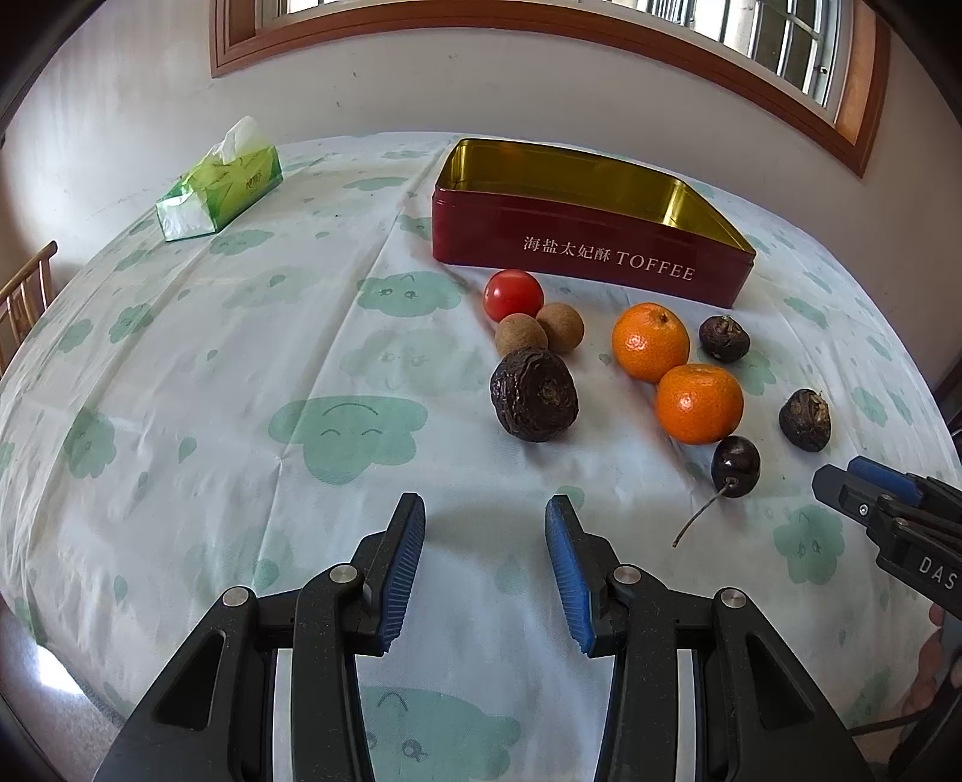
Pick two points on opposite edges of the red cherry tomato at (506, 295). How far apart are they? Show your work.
Physical span ≈ 3.0 cm
Opposite edges: (483, 299), (542, 290)
Span in pixels = √((542 - 483)² + (299 - 290)²) = 60 px
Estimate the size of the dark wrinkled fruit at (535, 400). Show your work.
Physical span ≈ 3.6 cm
Opposite edges: (517, 350), (549, 439)
Span in pixels = √((549 - 517)² + (439 - 350)²) = 95 px
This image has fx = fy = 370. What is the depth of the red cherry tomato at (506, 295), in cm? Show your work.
Depth = focal length · physical span / span in pixels = 370 · 3.0 / 60 = 18.5 cm
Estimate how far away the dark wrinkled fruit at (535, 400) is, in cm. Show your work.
Depth = focal length · physical span / span in pixels = 370 · 3.6 / 95 = 14.0 cm
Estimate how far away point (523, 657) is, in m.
0.101
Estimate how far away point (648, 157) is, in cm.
56.2
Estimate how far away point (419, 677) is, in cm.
9.4
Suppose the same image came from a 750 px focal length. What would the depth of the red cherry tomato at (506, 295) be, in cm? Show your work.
Depth = focal length · physical span / span in pixels = 750 · 3.0 / 60 = 37.5 cm
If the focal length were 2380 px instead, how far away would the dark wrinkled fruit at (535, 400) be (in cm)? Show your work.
Depth = focal length · physical span / span in pixels = 2380 · 3.6 / 95 = 90.2 cm
